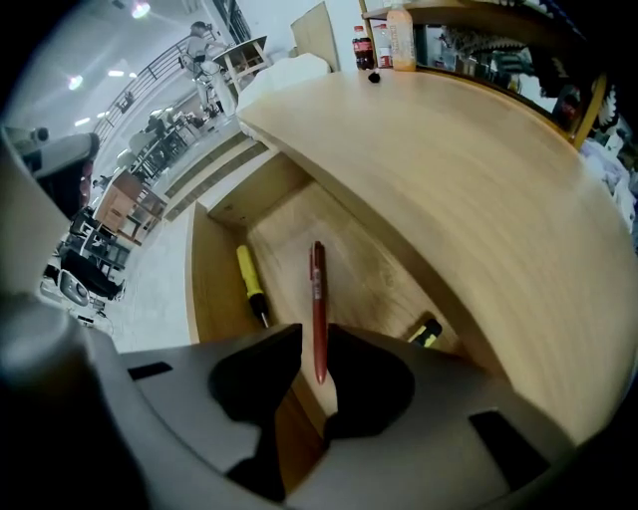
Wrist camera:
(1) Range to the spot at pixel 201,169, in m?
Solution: Roughly 1.249 m.
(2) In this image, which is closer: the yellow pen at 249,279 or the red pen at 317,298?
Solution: The red pen, I think.
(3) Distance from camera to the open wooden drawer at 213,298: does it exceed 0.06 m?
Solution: yes
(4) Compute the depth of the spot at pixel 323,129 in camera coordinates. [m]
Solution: The spot at pixel 323,129 sits about 0.087 m away.
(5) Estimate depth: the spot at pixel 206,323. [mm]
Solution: I'd say 106 mm.
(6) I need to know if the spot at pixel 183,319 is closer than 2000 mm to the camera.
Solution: yes
